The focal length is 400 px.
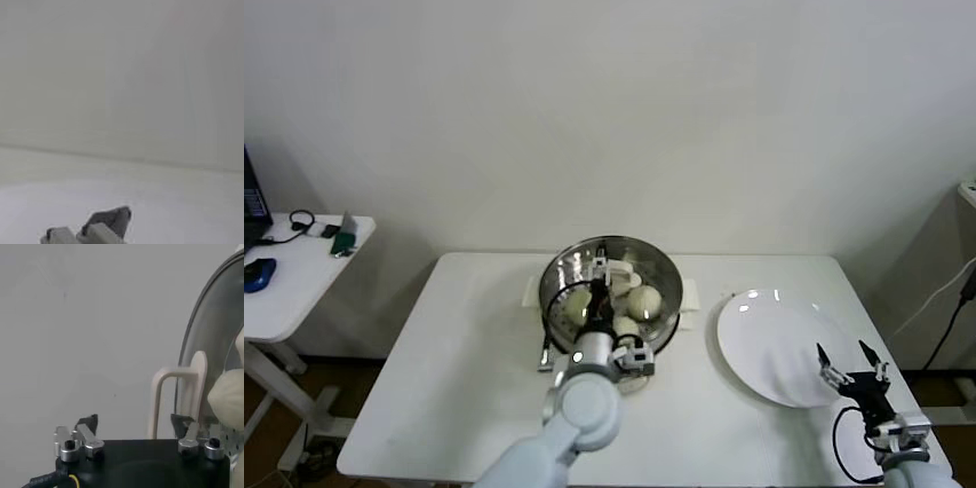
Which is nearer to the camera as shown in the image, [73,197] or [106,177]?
[73,197]

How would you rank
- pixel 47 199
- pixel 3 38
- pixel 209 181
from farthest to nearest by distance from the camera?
1. pixel 3 38
2. pixel 209 181
3. pixel 47 199

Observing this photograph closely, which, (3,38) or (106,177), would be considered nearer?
(106,177)

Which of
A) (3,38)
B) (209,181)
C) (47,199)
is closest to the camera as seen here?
(47,199)

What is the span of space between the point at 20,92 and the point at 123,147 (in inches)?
6.68

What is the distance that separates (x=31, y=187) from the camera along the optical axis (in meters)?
0.440

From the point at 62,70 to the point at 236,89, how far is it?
0.251 meters

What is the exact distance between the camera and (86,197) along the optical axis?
444 mm

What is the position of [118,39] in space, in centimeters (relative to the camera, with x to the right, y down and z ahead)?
(-0.3, -11.5, 57.1)

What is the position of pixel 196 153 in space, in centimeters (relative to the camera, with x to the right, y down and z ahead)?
(11.3, 4.8, 59.3)

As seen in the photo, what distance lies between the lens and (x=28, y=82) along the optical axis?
0.611m

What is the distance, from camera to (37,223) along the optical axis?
40.3cm

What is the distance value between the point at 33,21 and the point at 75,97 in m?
0.120

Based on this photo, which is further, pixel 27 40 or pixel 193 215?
pixel 27 40

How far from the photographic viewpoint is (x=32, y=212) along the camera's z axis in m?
0.416

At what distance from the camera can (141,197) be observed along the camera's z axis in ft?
1.510

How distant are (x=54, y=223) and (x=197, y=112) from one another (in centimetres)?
27.0

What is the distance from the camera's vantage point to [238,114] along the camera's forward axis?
56.6 cm

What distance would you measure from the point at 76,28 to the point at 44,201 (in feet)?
0.849

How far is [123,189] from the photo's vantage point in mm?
469

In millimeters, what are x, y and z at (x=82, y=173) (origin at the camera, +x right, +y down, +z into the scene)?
(-50, 68, 550)

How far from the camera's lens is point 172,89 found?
22.62 inches

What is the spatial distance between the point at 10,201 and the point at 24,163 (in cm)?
15.7
